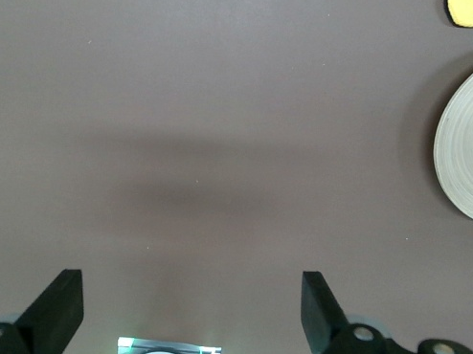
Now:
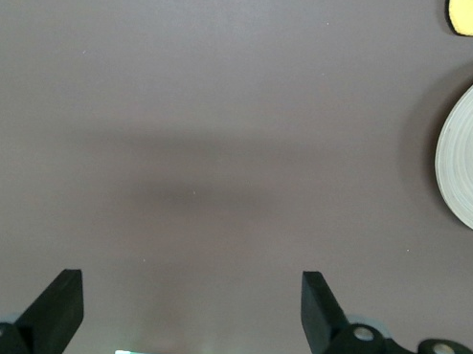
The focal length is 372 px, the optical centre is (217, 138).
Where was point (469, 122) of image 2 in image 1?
[467, 112]
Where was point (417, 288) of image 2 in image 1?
[416, 276]
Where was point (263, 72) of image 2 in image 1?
[265, 62]
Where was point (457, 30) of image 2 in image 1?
[455, 21]
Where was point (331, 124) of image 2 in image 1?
[332, 114]
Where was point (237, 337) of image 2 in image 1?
[239, 324]
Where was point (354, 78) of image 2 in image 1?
[355, 69]
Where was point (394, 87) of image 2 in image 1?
[393, 78]
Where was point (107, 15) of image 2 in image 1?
[113, 6]
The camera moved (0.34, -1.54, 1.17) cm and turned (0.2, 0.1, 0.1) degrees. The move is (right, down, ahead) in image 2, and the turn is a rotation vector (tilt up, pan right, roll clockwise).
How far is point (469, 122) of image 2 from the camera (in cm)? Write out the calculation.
Match in image 1: (467, 112)
Lens distortion: small
Corrected for the turn = (467, 112) rotated by (-0.2, -0.1, -0.1) degrees = (466, 113)
Parallax in y = 113 − 122 = -9 px, too small to triangulate
Estimated depth ≈ 56.8 cm
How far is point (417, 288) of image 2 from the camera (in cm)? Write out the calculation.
Match in image 1: (416, 276)
Lens distortion: small
Corrected for the turn = (416, 276) rotated by (-0.2, -0.1, -0.1) degrees = (416, 277)
Parallax in y = 277 − 288 = -11 px
Pixels from centre = 277 − 138 = 139 px
Depth = (focal length × move down − pixels from centre × move ahead) ÷ parallax = (372 × (-1.54) − 139 × 1.17) ÷ (-11) = (-572.88 − 162.63) ÷ (-11) = -735.51 ÷ (-11) = 66.9 cm
